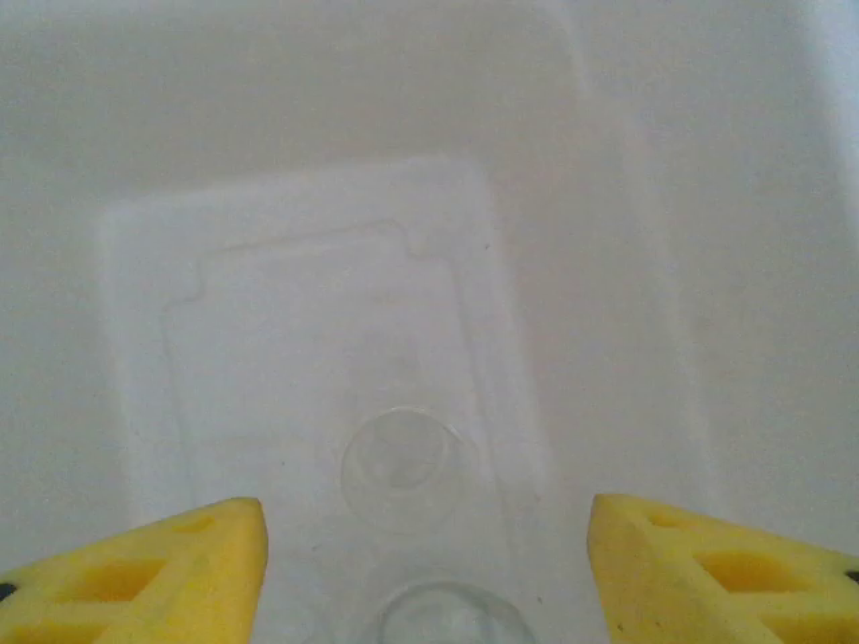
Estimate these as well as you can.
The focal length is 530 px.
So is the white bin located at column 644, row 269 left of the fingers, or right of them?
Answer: right
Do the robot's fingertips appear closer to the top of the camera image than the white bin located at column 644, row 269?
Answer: no
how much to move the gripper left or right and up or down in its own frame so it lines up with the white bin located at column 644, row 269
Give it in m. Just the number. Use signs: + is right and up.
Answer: 0.062, 0.022
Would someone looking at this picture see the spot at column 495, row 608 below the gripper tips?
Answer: yes
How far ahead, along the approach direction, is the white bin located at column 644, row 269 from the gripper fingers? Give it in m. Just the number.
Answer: 0.071
